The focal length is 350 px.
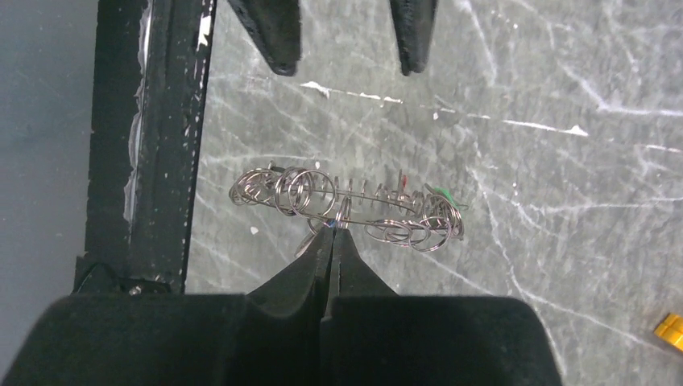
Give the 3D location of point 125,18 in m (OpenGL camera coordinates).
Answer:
(-0.237, 0.185, -0.368)

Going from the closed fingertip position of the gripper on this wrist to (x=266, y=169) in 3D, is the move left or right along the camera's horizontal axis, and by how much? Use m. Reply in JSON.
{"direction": "left", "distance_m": 0.085}

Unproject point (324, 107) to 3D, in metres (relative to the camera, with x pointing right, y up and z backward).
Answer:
(-0.026, 0.093, -0.388)

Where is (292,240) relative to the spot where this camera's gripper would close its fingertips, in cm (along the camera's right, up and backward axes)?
(-5.9, -3.8, -26.1)

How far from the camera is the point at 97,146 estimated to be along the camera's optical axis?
1.272ft

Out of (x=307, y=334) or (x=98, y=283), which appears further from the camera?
(x=98, y=283)

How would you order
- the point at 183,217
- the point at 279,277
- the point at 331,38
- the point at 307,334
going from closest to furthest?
1. the point at 307,334
2. the point at 279,277
3. the point at 331,38
4. the point at 183,217

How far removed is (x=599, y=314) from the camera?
16.82 inches

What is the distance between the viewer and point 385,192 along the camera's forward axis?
0.402m

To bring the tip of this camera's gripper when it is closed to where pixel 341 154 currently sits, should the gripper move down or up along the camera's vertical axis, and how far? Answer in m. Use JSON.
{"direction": "up", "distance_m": 0.060}

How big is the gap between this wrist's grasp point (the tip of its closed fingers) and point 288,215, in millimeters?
261

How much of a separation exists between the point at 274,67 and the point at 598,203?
1.432ft

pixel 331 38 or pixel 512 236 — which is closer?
pixel 331 38

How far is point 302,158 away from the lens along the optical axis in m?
0.396

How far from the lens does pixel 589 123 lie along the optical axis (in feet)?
1.290

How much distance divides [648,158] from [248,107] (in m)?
0.462

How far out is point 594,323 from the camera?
429 mm

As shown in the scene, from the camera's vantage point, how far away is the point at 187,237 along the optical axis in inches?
16.09

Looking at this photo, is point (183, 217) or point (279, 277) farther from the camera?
point (183, 217)

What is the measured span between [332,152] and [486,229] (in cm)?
20.2

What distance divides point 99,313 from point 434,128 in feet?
1.275

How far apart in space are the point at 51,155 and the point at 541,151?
21.88 inches

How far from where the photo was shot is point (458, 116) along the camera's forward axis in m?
0.391

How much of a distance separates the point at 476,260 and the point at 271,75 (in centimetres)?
31.9

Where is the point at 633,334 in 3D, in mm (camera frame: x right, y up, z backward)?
(357, -179, -431)

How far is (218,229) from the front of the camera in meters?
0.407

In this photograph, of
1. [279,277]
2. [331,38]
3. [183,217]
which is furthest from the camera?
[183,217]
